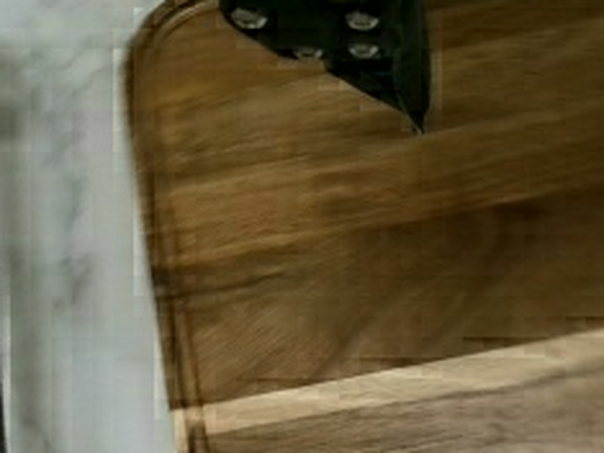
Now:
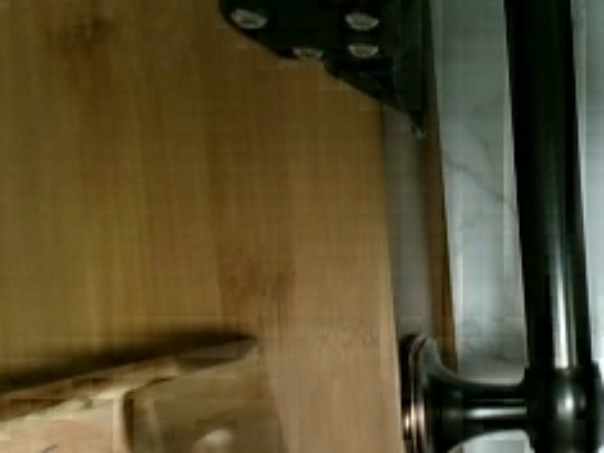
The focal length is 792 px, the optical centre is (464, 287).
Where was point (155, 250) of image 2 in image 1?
out of view
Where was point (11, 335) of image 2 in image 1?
out of view
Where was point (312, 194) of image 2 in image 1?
out of view
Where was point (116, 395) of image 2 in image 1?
out of view
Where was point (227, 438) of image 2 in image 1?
out of view
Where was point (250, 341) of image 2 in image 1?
out of view
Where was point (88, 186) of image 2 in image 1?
out of view
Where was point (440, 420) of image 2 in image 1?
out of view
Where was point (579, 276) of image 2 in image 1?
out of view
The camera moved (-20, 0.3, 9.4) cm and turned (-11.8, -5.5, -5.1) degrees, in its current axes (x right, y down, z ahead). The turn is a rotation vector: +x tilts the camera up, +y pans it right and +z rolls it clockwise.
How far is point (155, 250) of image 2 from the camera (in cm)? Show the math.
Match in image 1: out of view, so can't triangulate
Estimated depth ≈ 22.5 cm
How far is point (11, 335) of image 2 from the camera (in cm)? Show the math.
Match in image 1: out of view, so can't triangulate
Estimated depth ≈ 23.2 cm
